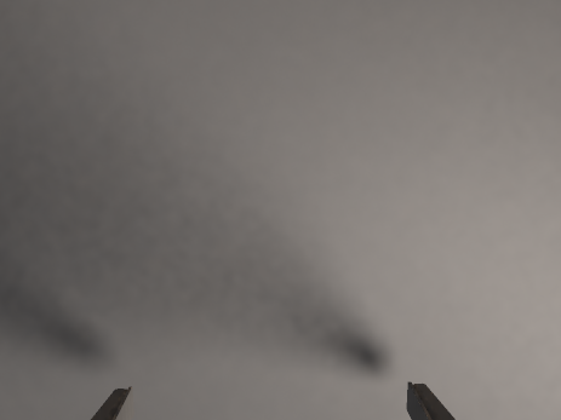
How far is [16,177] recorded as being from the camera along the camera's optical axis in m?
0.145

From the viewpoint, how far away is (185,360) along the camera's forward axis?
15.9 cm

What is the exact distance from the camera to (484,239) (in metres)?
0.147

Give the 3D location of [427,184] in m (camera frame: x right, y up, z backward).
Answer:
(0.050, 0.009, -0.143)

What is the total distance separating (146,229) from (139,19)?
0.233ft

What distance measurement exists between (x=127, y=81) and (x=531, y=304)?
0.528ft

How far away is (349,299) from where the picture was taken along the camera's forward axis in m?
0.153

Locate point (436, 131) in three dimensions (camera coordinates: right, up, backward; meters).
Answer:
(0.052, 0.026, -0.140)

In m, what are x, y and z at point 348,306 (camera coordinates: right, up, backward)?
(0.025, -0.035, -0.153)

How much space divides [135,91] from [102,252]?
59 millimetres

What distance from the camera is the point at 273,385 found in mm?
160

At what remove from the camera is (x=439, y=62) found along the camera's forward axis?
135 mm

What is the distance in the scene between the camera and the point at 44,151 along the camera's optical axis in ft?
0.469

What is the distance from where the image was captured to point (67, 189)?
0.478 ft

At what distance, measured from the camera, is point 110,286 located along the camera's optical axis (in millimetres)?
153

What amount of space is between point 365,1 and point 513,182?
78 millimetres
